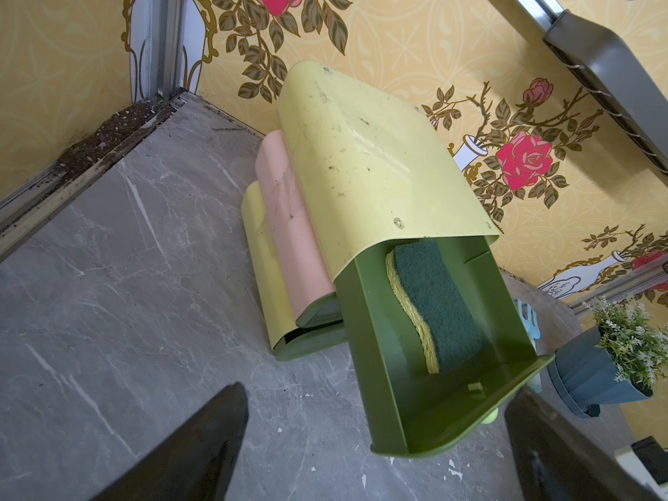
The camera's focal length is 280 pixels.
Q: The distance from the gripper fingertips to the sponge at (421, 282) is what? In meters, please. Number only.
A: 0.172
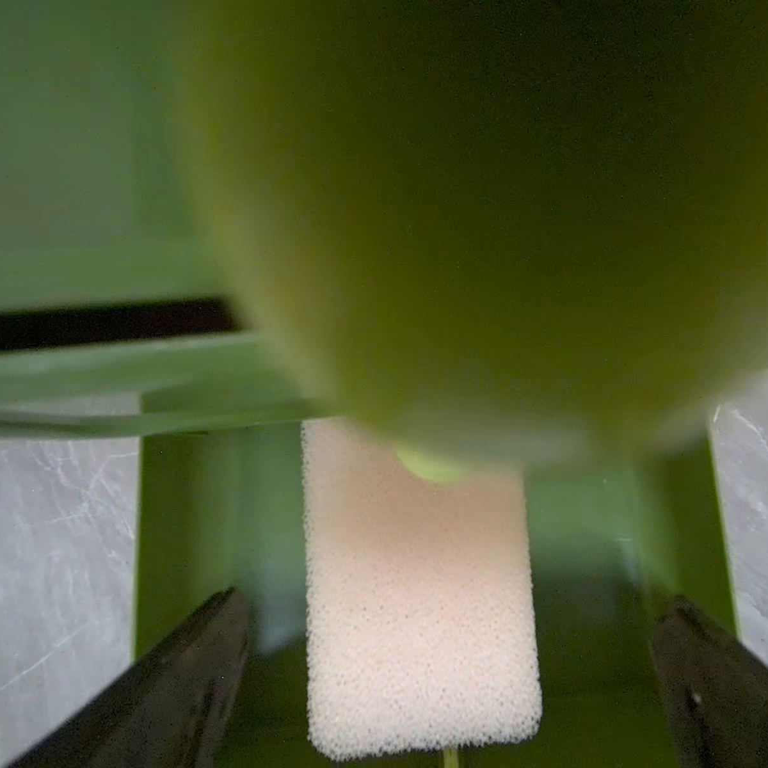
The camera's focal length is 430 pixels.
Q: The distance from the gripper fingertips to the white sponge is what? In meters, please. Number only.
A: 0.060
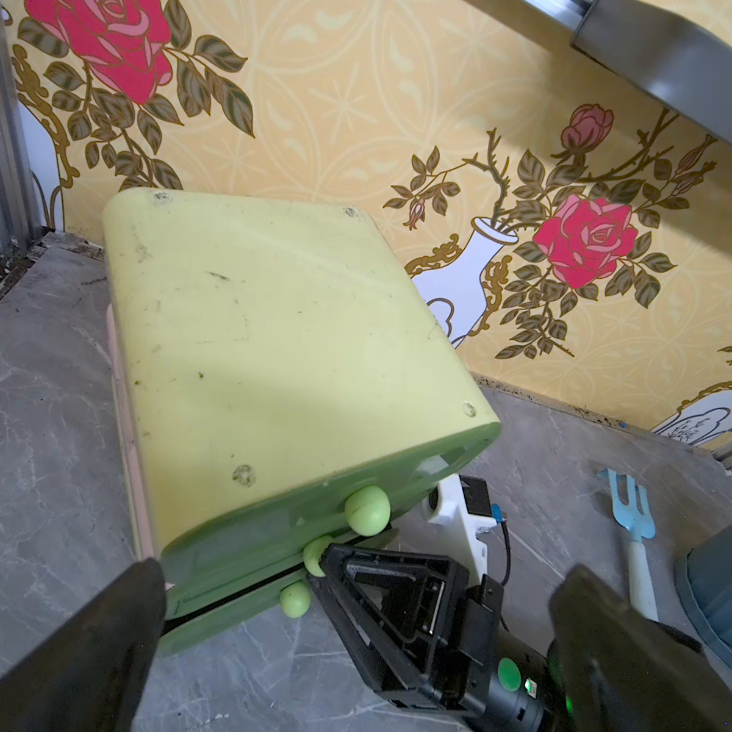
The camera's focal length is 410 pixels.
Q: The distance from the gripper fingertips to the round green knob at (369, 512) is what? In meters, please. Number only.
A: 0.116
